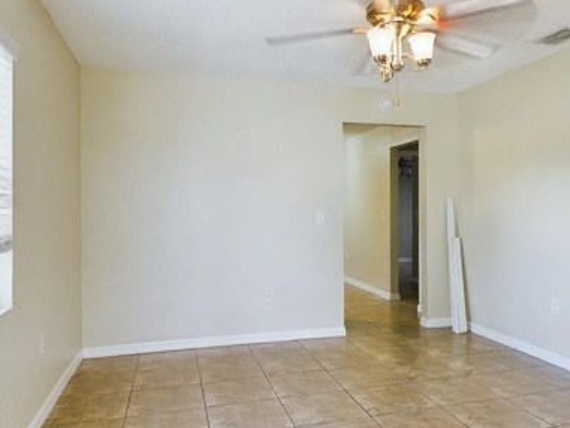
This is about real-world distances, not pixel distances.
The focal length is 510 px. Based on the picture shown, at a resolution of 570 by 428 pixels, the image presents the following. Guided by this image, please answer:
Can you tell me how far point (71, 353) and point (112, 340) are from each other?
55cm

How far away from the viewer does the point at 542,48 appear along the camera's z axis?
11.8 feet

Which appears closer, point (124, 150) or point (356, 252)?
point (124, 150)

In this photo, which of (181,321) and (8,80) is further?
(181,321)

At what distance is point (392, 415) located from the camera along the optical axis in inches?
119

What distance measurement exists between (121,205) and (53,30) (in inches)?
62.1

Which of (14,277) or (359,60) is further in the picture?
(359,60)

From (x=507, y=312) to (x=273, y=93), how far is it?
2914 millimetres

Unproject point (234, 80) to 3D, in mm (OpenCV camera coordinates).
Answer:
(-450, -1225, 4623)

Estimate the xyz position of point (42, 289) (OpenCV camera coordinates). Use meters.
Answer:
(-1.38, 0.43, 3.09)

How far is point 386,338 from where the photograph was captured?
476 centimetres

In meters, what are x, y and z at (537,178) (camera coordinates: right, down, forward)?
(2.07, -0.29, 3.95)

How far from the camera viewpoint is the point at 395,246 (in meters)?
6.49

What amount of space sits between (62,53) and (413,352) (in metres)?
3.56

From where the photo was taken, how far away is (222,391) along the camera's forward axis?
352cm

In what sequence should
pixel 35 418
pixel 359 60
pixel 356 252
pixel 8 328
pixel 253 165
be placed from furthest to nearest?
pixel 356 252 → pixel 253 165 → pixel 359 60 → pixel 35 418 → pixel 8 328

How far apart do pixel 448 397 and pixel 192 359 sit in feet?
6.76

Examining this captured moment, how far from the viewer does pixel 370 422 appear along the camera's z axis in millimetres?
2926

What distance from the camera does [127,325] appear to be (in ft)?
14.8

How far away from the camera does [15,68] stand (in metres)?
2.55

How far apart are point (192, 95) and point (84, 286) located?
6.10 ft

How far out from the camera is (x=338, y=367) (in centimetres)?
396

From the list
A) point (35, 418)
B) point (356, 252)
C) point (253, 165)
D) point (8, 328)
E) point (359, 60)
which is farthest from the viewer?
point (356, 252)
